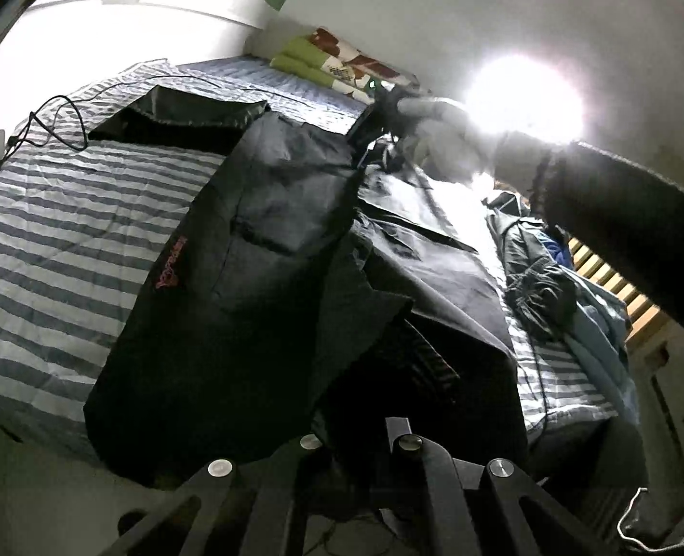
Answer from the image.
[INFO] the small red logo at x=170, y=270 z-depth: 0.17 m.
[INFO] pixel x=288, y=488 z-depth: 0.06 m.
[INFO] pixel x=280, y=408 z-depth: 0.15 m.
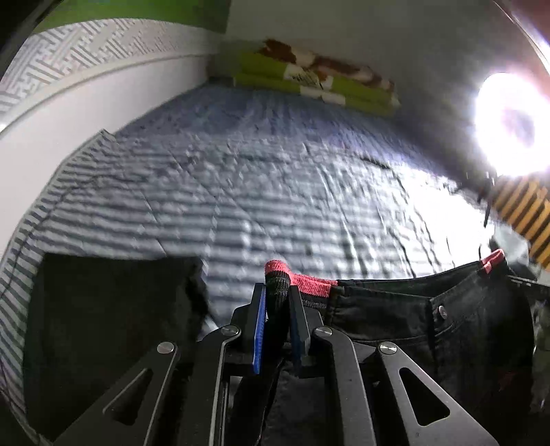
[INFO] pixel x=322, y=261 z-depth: 0.24 m.
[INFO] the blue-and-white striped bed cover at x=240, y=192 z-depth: 0.30 m.
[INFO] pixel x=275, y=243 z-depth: 0.25 m.
